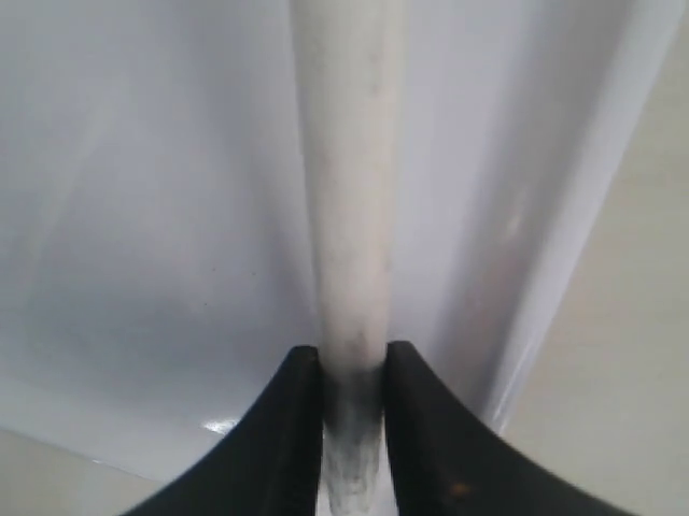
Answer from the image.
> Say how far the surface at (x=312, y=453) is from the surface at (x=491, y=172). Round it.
~6 cm.
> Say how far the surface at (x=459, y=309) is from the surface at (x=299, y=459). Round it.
~5 cm.
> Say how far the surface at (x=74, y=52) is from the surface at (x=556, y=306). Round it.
~11 cm.
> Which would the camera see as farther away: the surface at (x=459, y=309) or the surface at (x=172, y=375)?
The surface at (x=172, y=375).
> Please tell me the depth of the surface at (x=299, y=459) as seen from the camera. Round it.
~8 cm.
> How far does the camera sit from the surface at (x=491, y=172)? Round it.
~10 cm.
